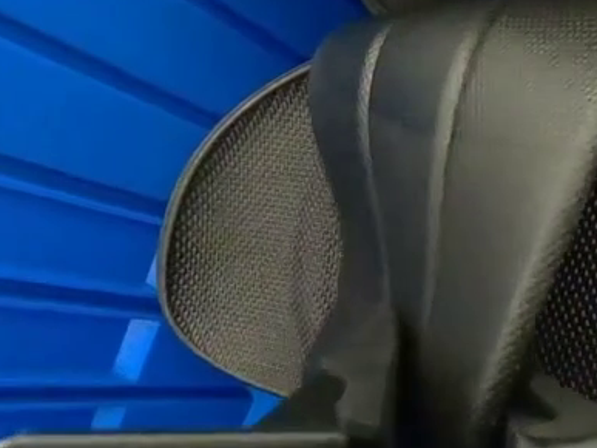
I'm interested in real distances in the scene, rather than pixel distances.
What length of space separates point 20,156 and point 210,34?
58 millimetres

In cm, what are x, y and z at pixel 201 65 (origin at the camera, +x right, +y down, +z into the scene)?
(-2.7, -4.5, 14.8)

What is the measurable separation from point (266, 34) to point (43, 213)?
3.16 inches

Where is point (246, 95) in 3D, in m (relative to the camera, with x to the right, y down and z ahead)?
(-0.015, -0.040, 0.159)

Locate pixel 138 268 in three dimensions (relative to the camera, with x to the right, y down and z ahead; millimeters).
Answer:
(-47, 13, 157)

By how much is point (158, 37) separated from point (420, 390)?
11.1 cm

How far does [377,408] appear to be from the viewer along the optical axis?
61 millimetres

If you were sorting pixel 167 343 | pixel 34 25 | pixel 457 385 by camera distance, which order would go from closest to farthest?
pixel 457 385
pixel 34 25
pixel 167 343

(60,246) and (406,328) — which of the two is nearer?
(406,328)

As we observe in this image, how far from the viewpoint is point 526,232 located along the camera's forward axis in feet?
0.227

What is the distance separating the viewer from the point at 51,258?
14.1cm

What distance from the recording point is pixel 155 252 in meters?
0.159

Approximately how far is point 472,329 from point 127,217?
4.25 inches

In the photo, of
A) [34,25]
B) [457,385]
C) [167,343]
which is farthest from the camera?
[167,343]

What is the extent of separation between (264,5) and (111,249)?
0.084 m

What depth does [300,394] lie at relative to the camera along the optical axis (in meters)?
0.066

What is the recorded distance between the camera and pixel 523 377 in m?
0.066

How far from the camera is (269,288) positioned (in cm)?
16.1

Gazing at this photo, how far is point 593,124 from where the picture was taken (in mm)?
65

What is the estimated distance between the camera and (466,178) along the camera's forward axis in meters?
0.079

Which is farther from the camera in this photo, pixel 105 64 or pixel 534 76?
pixel 105 64

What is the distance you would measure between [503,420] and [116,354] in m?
0.132
